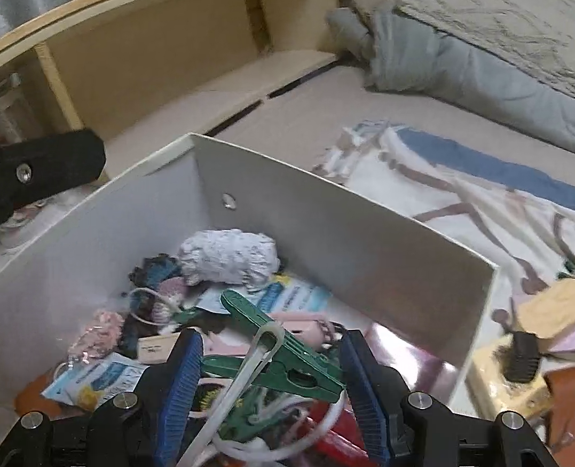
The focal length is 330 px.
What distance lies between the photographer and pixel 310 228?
0.249 m

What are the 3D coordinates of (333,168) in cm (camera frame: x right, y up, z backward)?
(5.5, 7.7, -38.4)

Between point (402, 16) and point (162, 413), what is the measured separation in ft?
2.323

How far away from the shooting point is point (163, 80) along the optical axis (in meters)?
0.680

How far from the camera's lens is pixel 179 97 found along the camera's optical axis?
27.98 inches

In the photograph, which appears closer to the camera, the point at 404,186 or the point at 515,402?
the point at 515,402

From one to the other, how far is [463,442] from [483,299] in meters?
0.110

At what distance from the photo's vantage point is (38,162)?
73 mm

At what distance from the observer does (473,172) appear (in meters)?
0.364

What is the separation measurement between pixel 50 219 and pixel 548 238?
25.93 inches

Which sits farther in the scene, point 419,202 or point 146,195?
point 419,202

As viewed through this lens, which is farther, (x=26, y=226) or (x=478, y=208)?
(x=26, y=226)

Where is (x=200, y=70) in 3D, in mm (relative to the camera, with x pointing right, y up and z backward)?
(-216, 420, -751)

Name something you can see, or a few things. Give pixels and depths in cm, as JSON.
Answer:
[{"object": "patterned cloth", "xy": [509, 218], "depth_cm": 30.6}, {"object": "green clothes peg", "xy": [281, 345], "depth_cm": 10.9}, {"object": "brush", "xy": [521, 356], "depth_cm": 17.6}, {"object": "grey-white wad", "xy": [227, 254], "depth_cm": 25.2}, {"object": "white box", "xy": [338, 228], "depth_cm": 22.8}]

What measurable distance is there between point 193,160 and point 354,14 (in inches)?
24.78

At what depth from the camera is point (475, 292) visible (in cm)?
17.2

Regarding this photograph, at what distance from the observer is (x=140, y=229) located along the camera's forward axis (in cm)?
26.8

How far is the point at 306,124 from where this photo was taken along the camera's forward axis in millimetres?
538
